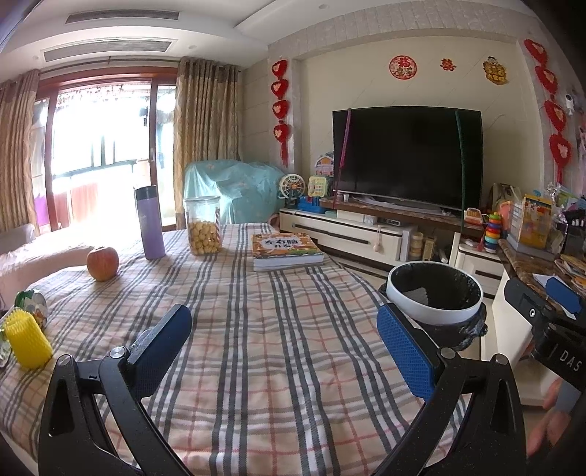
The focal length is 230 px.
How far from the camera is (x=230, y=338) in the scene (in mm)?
282

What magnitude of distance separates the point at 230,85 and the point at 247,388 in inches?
126.62

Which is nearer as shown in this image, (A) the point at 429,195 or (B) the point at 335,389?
(B) the point at 335,389

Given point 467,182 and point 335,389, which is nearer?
point 335,389

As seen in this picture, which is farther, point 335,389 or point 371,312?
point 371,312

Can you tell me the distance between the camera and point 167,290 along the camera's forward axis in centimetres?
38.4

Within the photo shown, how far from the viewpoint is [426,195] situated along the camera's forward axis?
1305mm

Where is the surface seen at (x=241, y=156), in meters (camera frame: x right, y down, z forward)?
(-0.542, -1.152, 2.915)

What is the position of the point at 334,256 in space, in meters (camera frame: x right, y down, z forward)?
(0.428, 0.127, 1.778)

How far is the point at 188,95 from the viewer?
2.076 meters

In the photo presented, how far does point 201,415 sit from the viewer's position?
0.164 metres

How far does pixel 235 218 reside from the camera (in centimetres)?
188.3

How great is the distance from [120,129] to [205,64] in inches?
73.43

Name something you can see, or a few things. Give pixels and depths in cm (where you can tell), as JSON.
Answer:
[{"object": "white cabinet", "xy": [352, 234], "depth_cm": 161.6}, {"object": "balcony door", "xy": [99, 147], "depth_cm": 257.5}, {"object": "cream wall", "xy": [366, 84], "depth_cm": 151.6}, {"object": "big dark TV", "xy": [407, 157], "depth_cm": 132.7}, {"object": "checked cloth", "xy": [256, 330], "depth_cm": 29.7}, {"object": "yellow foam net sleeve", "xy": [28, 342]}]

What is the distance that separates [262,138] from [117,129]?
254.6cm

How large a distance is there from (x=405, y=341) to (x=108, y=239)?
416.6 centimetres

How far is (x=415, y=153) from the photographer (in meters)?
1.268

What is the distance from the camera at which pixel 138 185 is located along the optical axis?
3263 millimetres
